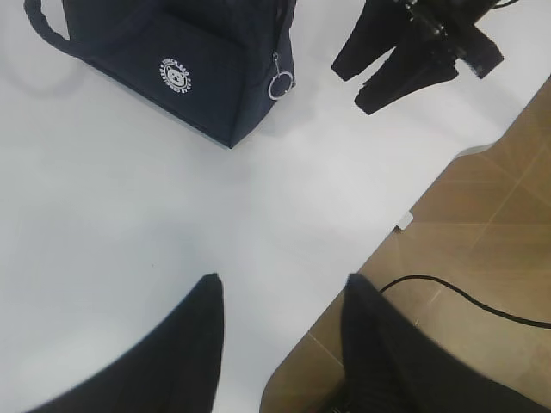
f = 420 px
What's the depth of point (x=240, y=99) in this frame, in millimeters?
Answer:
376 millimeters
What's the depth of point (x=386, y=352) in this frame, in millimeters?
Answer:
79 millimeters
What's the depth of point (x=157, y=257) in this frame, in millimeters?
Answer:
378 millimeters
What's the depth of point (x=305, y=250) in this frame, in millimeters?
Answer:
394 millimeters
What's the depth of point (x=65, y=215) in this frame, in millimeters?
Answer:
388 millimeters
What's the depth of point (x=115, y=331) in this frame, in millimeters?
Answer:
346 millimeters
